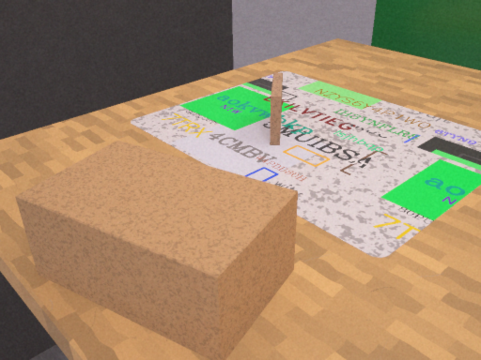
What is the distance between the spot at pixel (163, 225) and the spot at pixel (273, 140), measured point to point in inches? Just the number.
10.4
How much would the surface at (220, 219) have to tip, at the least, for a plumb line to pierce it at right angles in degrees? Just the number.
0
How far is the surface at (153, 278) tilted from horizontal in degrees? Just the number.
90
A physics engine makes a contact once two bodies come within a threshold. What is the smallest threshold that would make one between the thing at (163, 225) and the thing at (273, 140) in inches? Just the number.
6.8
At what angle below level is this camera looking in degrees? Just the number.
30
